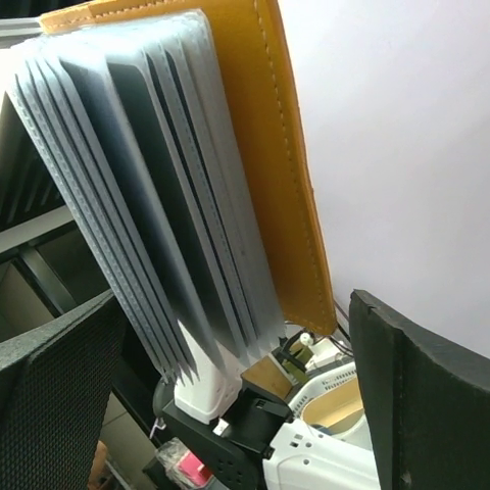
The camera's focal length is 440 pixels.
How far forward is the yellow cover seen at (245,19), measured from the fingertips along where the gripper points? approximately 14mm
